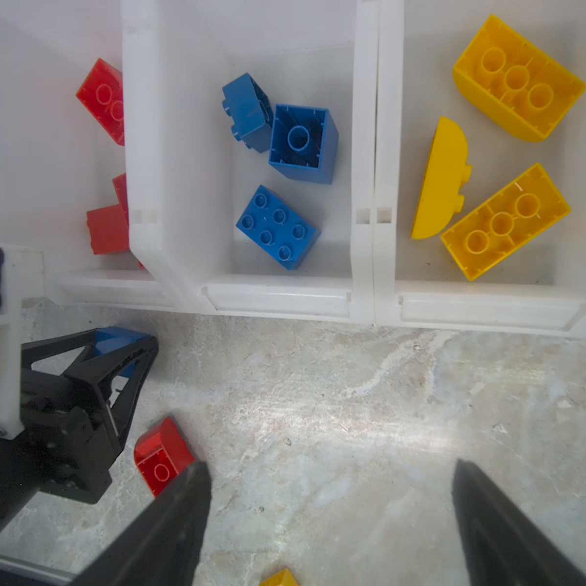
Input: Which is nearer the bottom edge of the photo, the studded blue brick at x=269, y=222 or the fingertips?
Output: The fingertips are nearer the bottom of the photo than the studded blue brick at x=269, y=222.
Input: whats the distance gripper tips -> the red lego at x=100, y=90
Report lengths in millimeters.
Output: The fingertips are 291 mm from the red lego at x=100, y=90.
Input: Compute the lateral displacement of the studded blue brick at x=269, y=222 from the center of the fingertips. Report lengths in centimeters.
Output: Roughly 4.9 cm left for the studded blue brick at x=269, y=222.
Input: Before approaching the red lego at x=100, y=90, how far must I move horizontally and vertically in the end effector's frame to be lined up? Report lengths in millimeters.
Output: The sideways and vertical offset from the gripper's axis to the red lego at x=100, y=90 is 174 mm left and 104 mm up.
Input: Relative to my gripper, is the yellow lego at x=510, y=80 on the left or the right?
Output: Right for the yellow lego at x=510, y=80.
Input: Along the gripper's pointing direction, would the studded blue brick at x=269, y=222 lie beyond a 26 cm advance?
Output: no
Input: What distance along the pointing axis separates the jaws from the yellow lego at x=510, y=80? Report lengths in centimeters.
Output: That'd be 15.8 cm.
